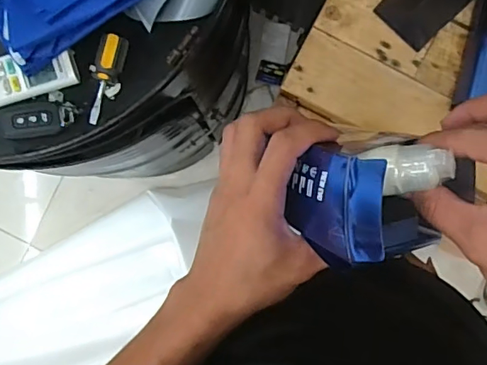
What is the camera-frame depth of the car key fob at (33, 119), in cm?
51.3
